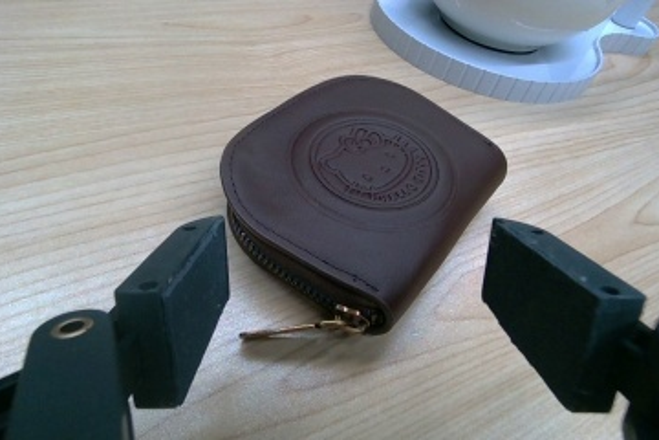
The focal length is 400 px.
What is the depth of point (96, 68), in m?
0.20
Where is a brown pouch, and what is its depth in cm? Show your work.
Pixel: (363, 176)
Opposite edges: (252, 123), (440, 261)
Size in the image = sqrt((440 - 252)^2 + (261 - 123)^2) = 233 px
Actual size ≈ 8.6 cm
Depth = focal length * actual size / size in the image = 400 * 8.6 / 233 = 14.8 cm
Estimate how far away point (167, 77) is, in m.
0.21
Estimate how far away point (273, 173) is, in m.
0.14
